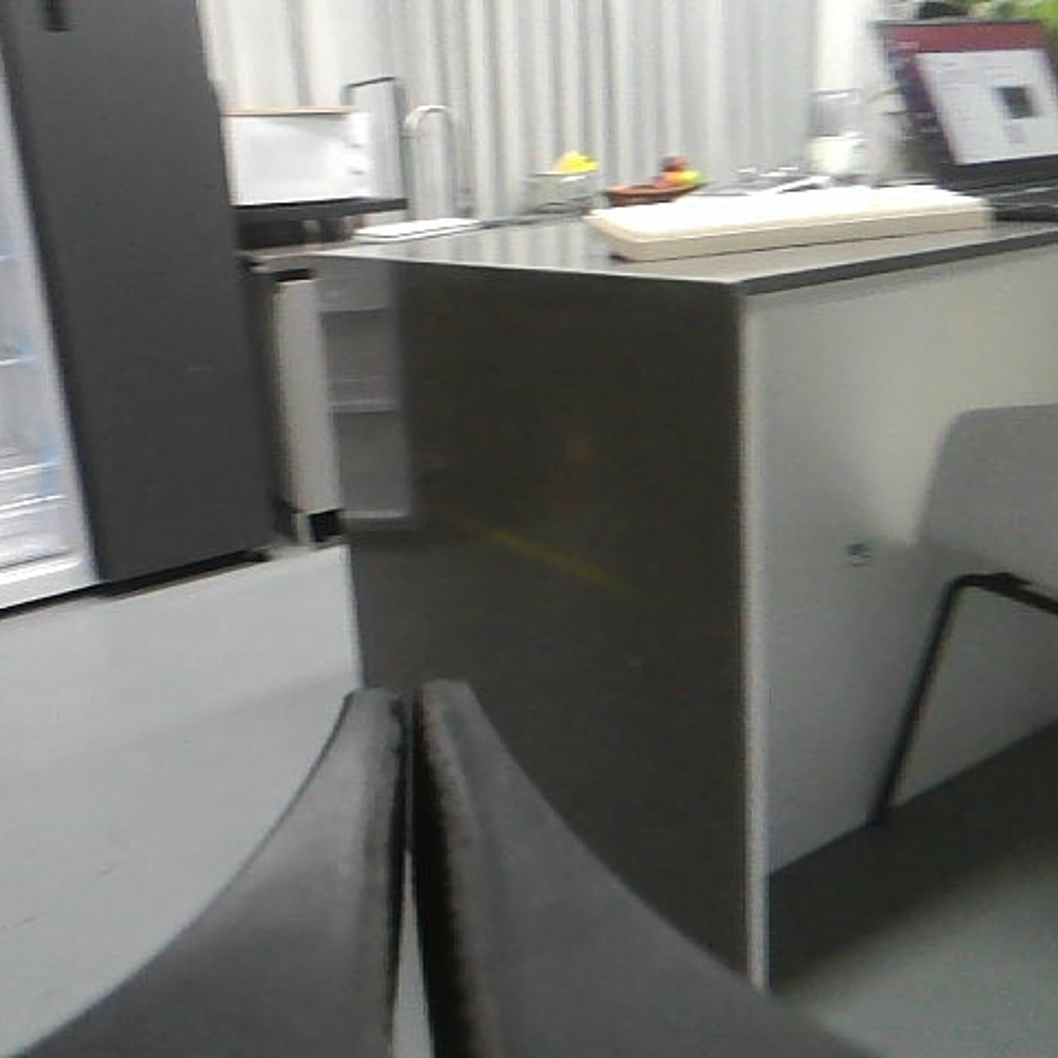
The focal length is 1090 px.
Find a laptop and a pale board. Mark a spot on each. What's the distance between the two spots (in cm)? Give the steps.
Laptop: at (981, 100), depth ≈ 142.6 cm
Pale board: at (783, 217), depth ≈ 111.9 cm
Gap across the image ≈ 42.6 cm
Depth gap = 142.6 - 111.9 = 30.7 cm
Straight-line distance = sqrt(gap across the image^2 + depth gap^2) = sqrt(42.6^2 + 30.7^2) = 52.5 cm
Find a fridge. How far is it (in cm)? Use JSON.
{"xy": [133, 289], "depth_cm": 272.8}
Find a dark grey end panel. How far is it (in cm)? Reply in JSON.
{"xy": [563, 554], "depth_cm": 120.6}
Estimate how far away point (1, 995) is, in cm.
149.3
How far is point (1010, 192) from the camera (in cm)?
137.1
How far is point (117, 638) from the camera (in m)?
2.611
